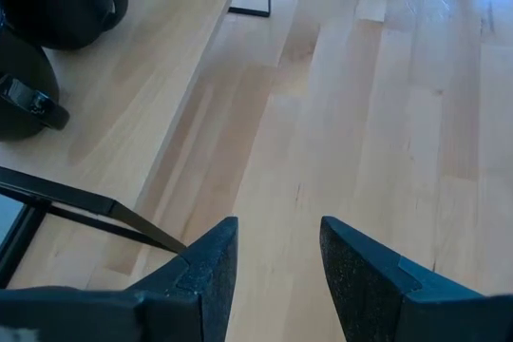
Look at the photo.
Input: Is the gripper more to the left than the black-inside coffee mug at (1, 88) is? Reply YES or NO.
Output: NO
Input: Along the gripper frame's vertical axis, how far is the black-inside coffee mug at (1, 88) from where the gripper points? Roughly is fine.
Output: Up: 4 cm.
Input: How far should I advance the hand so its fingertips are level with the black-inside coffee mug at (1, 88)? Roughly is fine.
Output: Approx. 12 cm.
